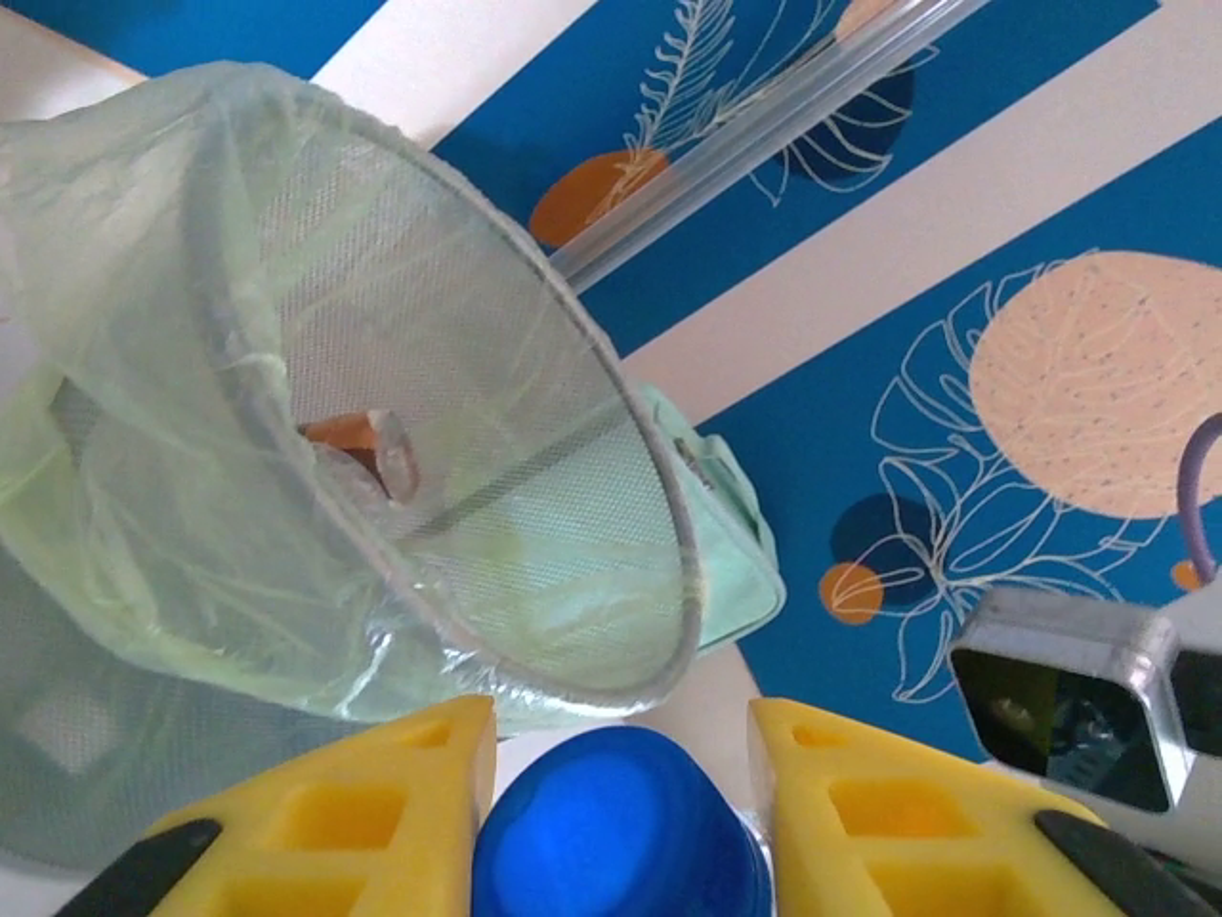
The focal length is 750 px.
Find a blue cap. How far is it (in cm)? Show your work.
Location: (613, 826)
Edges: (485, 821), (741, 821)
Size in the image = 741 − 485 = 256 px
Actual size ≈ 2.6 cm
Depth = focal length × actual size ÷ size in the image = 750 × 2.6 ÷ 256 = 7.6 cm
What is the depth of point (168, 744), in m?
0.258
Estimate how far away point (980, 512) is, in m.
0.701
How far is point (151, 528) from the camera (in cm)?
19.2
